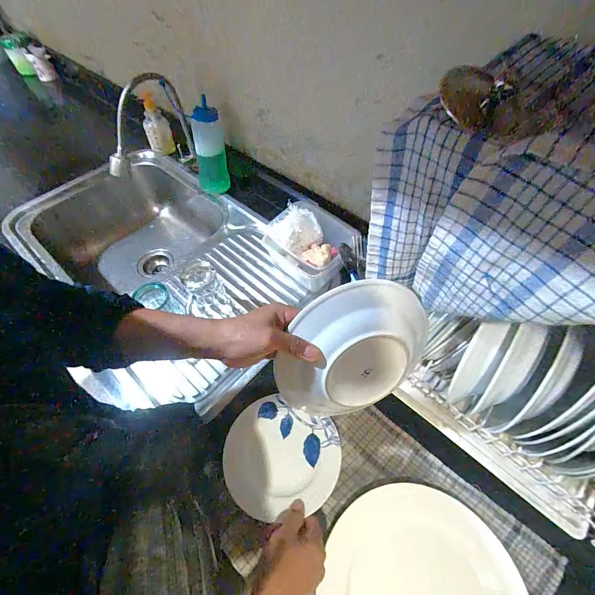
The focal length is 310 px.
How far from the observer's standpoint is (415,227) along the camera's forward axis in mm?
302

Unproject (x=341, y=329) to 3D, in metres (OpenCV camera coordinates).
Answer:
(0.053, 0.039, 0.368)

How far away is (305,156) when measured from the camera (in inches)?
27.65

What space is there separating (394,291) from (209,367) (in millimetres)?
402

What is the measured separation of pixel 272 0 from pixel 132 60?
1.973 feet

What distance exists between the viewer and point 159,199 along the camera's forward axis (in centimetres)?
108.9

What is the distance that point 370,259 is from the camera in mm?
369

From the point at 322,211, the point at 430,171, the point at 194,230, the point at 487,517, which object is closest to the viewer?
the point at 430,171

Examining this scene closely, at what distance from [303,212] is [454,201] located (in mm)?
463

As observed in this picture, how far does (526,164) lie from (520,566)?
549mm

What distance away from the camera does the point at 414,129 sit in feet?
0.775

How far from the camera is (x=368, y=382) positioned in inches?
15.84

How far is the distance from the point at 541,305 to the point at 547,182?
93 millimetres

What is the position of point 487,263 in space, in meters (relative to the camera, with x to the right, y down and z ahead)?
(0.157, -0.028, 0.253)

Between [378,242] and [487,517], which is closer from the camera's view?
[378,242]

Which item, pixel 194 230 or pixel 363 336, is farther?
pixel 194 230

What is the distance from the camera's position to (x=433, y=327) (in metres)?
0.476

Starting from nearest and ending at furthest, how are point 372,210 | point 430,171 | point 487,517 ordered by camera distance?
point 430,171 < point 372,210 < point 487,517

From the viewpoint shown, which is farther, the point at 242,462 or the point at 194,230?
the point at 194,230

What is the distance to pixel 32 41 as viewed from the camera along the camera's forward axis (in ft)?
4.262

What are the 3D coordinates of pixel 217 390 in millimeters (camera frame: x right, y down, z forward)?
(-151, 176, 574)

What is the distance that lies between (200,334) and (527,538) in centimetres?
55.5

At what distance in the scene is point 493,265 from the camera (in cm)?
25.0
